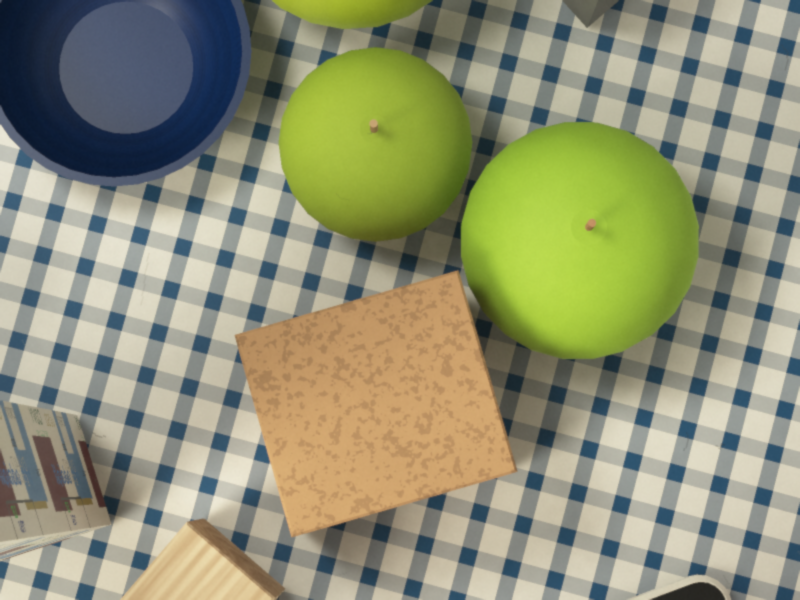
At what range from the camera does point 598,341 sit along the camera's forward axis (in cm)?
62.3

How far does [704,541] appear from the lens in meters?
0.670

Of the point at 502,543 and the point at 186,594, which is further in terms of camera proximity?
the point at 502,543

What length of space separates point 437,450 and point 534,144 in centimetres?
10.1

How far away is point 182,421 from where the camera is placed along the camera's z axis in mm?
674

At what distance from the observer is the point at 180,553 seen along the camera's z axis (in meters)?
0.617

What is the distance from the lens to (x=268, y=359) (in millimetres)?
608

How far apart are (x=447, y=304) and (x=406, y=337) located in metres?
0.016

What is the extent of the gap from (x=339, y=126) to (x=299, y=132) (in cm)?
1.5

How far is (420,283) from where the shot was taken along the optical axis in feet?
2.003

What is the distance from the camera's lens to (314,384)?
0.608m

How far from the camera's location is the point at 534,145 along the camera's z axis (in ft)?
2.051

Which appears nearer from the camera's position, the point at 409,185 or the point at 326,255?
the point at 409,185

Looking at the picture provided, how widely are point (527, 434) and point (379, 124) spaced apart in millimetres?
122

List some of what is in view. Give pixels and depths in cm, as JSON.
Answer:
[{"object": "bowl", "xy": [120, 83], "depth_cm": 68.0}]

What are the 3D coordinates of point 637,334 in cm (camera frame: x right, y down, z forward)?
(7.5, 1.1, 62.7)

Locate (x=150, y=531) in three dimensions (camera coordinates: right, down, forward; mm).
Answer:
(-84, 78, 671)
